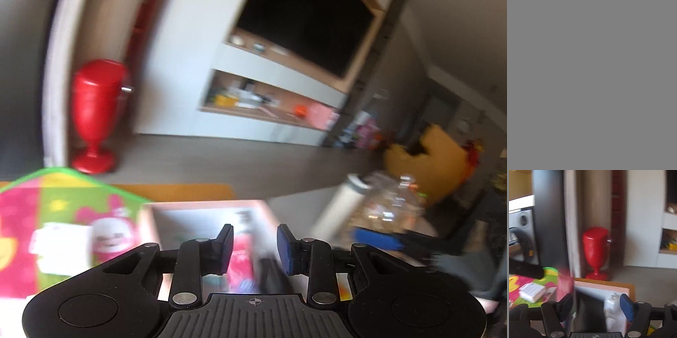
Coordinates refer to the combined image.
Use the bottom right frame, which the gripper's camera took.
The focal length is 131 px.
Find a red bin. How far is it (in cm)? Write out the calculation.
Pixel: (596, 252)
Endpoints: (584, 252), (608, 254)
Span in pixels = sqrt((608 - 584)^2 + (254 - 252)^2) = 24 px
Physical span: about 23.5 cm
Distance from the camera = focal length * physical span / span in pixels = 131 * 23.5 / 24 = 128.3 cm
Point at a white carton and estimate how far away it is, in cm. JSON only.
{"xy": [532, 292], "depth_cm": 38.3}
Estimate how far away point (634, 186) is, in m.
1.252
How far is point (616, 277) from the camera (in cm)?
152.0
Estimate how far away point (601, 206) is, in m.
1.300
